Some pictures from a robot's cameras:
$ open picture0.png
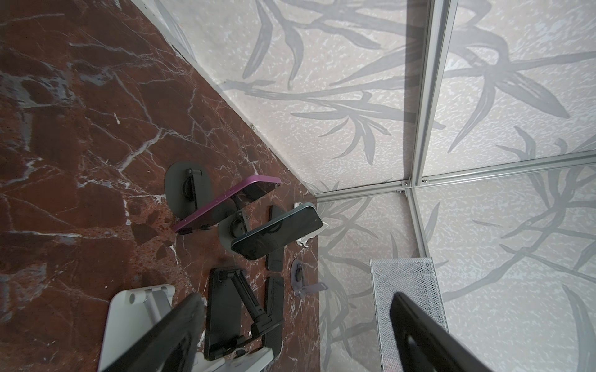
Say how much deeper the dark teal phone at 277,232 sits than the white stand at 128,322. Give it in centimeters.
12.3
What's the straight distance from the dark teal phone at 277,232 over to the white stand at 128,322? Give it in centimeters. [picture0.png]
19.8
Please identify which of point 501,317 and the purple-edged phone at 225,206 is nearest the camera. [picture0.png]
purple-edged phone at 225,206
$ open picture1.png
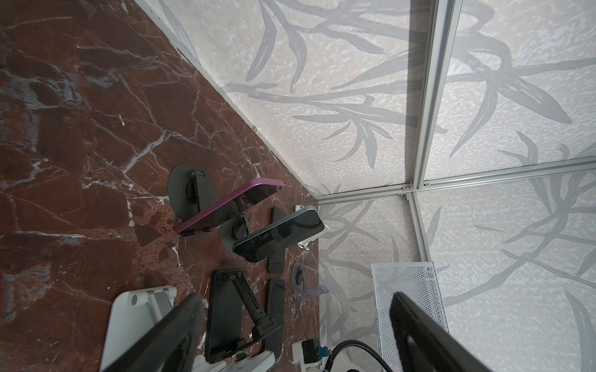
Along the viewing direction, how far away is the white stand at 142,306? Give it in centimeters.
22.4
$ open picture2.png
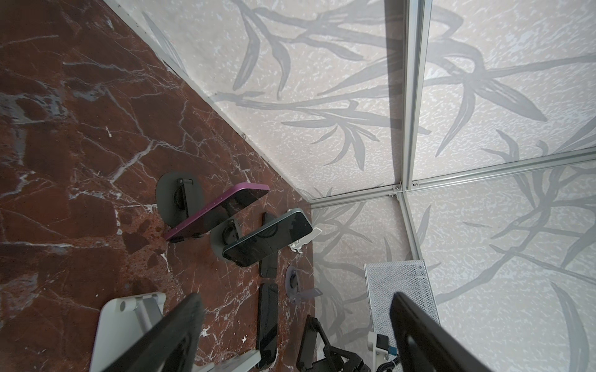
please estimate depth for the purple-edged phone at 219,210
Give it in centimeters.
26.7
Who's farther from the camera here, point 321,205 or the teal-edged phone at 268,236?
point 321,205
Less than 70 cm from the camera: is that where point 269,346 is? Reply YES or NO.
YES.
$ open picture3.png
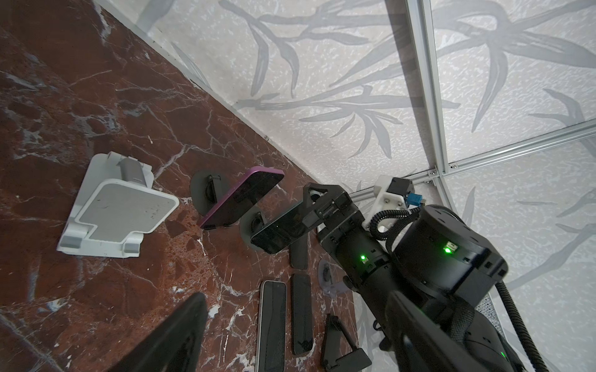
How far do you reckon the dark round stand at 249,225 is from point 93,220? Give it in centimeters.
24.8
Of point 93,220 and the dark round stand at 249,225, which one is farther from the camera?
dark round stand at 249,225
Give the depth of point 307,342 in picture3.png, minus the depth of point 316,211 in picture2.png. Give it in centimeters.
-47.5
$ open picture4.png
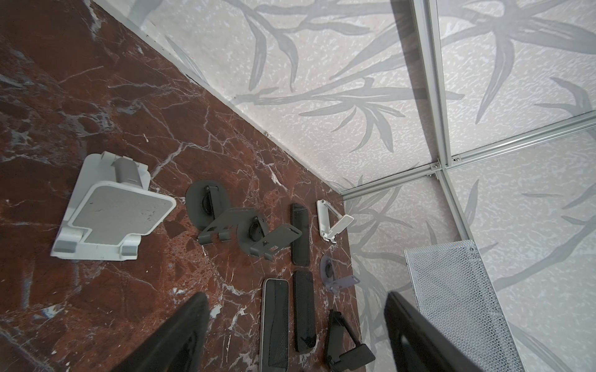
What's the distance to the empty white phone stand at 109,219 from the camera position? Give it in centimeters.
20.1
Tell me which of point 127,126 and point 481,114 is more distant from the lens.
point 481,114
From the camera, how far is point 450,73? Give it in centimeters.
46.2
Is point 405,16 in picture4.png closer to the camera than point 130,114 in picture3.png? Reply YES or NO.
NO.
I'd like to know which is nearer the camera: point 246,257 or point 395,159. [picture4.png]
point 246,257
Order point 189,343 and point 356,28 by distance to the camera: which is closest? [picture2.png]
point 189,343
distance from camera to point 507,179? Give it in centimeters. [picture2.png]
70.1
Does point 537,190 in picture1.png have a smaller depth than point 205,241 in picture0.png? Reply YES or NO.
NO.
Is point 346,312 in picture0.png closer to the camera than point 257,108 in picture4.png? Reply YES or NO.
NO.
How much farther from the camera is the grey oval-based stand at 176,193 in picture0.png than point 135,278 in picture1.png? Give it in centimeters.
6.1
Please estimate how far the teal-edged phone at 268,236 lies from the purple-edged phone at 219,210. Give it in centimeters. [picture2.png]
10.6
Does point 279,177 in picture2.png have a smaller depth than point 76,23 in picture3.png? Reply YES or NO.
NO.
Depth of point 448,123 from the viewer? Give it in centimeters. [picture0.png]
54.1
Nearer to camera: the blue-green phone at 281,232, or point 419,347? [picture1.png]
point 419,347
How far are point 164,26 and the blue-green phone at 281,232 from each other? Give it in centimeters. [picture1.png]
34.8
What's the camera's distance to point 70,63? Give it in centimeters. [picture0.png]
21.0
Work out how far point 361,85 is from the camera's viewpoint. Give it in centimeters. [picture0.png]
44.5
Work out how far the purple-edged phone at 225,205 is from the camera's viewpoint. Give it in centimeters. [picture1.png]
25.2
